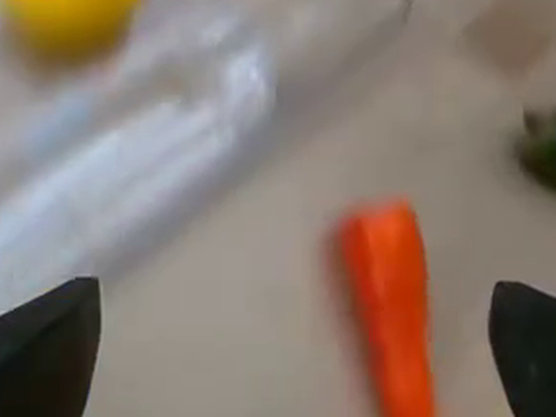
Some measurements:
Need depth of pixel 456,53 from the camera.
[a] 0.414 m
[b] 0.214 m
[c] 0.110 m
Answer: [a] 0.414 m
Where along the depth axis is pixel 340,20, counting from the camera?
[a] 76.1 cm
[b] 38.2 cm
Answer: [b] 38.2 cm
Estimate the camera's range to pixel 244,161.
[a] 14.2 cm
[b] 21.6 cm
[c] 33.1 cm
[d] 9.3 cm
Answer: [c] 33.1 cm
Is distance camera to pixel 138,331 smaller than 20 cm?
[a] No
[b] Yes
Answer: [a] No
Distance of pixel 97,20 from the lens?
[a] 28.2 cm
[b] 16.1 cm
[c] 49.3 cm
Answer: [a] 28.2 cm
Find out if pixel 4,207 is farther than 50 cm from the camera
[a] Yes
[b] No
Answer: [b] No
